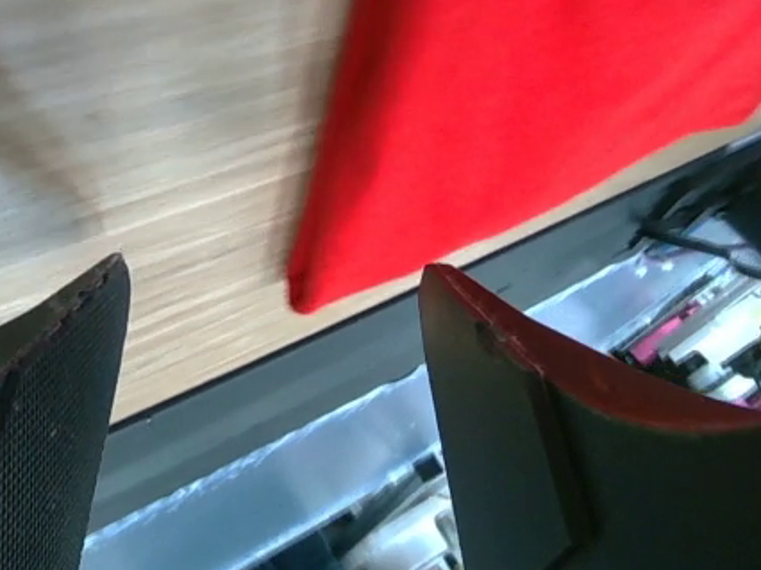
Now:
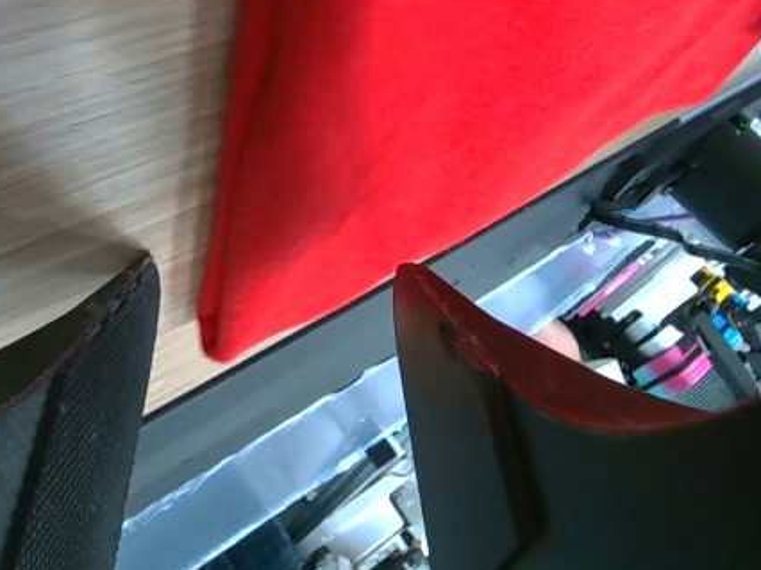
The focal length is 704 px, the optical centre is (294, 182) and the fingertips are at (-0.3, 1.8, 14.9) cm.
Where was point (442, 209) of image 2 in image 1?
[496, 195]
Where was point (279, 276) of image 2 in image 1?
[359, 239]
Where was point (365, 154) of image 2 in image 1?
[428, 138]
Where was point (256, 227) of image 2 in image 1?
[342, 194]
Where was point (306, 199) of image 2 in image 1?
[379, 174]
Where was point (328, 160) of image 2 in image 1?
[397, 141]
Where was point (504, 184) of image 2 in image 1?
[551, 176]
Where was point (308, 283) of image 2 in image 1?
[381, 248]
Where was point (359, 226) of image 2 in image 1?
[425, 201]
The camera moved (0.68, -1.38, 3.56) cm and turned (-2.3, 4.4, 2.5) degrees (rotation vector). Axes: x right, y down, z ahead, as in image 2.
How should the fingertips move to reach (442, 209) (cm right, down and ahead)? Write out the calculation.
Match in image 1: (496, 195)
Lens distortion: small
With the camera's turn undone = (496, 195) rotated by (2.3, -4.4, -2.5) degrees = (438, 159)
Disparity in y = 159 - 209 = -50 px
Pixels from centre = 159 - 182 = -23 px
Depth = (focal length · move down - pixels from centre · move ahead) / disparity = (704 · (-1.38) - (-23) · 3.56) / (-50) = (-971.52 - (-81.88)) / (-50) = -889.64 / (-50) = 17.8 cm
Right of the camera = (x - centre x) · depth / focal length = (442 - 294) · 17.8 / 704 = 3.7 cm
Down from the camera = (y - centre y) · depth / focal length = (209 - 182) · 17.8 / 704 = 0.7 cm
Offset = (right, down, depth) - fingertips = (3.7, 0.7, 17.8) - (-0.3, 1.8, 14.9) = (4.0, -1.1, 2.9) cm
Between the fingers? no
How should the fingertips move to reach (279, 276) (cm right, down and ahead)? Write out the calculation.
Match in image 1: (359, 239)
Lens distortion: small
With the camera's turn undone = (359, 239) rotated by (2.3, -4.4, -2.5) degrees = (306, 209)
Disparity in y = 209 - 276 = -67 px
Pixels from centre = 209 - 182 = 27 px
Depth = (focal length · move down - pixels from centre · move ahead) / disparity = (704 · (-1.38) - 27 · 3.56) / (-67) = (-971.52 - 96.12) / (-67) = -1067.64 / (-67) = 15.9 cm
Right of the camera = (x - centre x) · depth / focal length = (279 - 294) · 15.9 / 704 = -0.3 cm
Down from the camera = (y - centre y) · depth / focal length = (276 - 182) · 15.9 / 704 = 2.1 cm
Offset = (right, down, depth) - fingertips = (-0.3, 2.1, 15.9) - (-0.3, 1.8, 14.9) = (0.0, 0.3, 1.0) cm
Between the fingers? maybe
